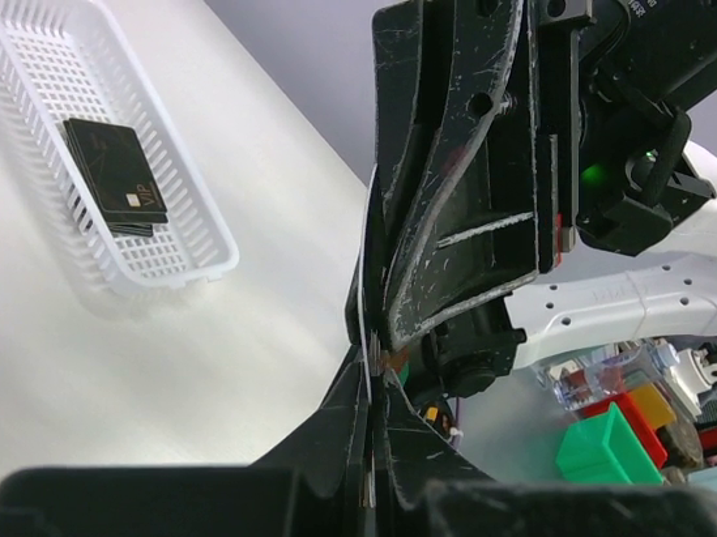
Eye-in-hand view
**Is the white tray at column 64, row 59 on the gripper's right or left side? Tell me briefly.**
Hmm, left.

**Tell me the sideways distance I'd have to cover to line up with the thin credit card at column 107, row 153. Roughly is fine. Tell me briefly.**
Estimate: 8 inches left.

**I need the approach-axis distance from the fingertips to the white tray at column 64, row 59. Roughly is fine. Tell me briefly.**
Around 14 inches forward.

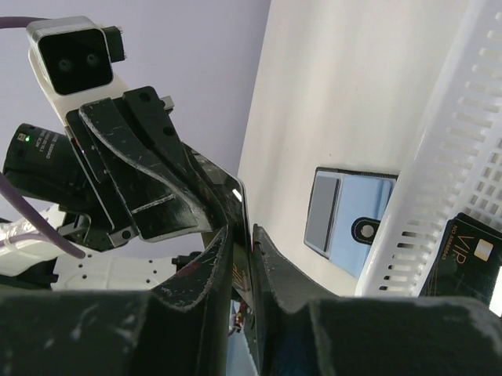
**Is the dark credit card at column 466, row 269 on the gripper's right or left side? Tell me briefly.**
Hmm, right.

**Tell me the sideways distance I'd have to cover to line up with the white ribbed tray at column 452, row 175. Roughly is fine. Tell me briefly.**
Estimate: 6 inches right.

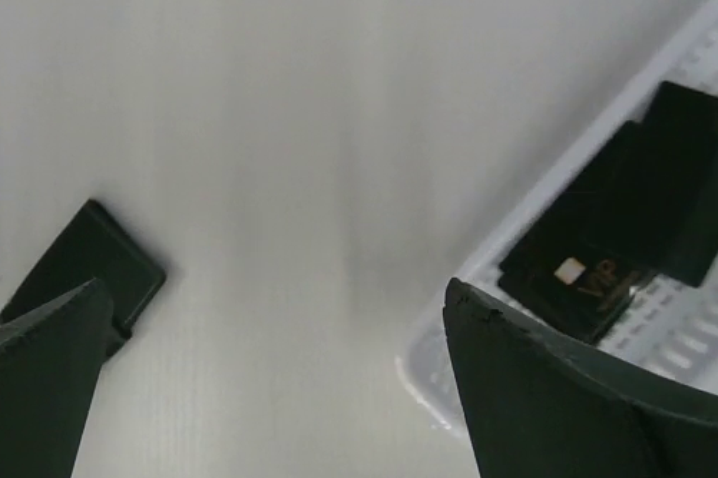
**Is the white tray at column 681, row 332 on the gripper's right or left side? Tell me briefly.**
Hmm, right.

